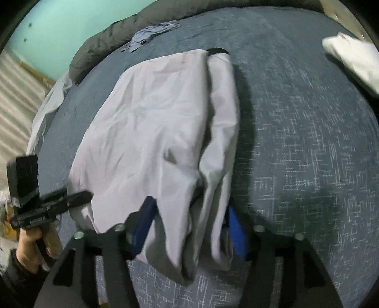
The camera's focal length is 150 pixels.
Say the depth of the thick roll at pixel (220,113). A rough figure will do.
13 cm

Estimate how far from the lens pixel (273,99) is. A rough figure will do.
16 cm

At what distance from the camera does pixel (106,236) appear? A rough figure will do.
7 cm

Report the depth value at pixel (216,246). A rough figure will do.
9 cm

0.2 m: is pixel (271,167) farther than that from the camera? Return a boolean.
false

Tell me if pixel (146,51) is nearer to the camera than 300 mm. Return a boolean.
false

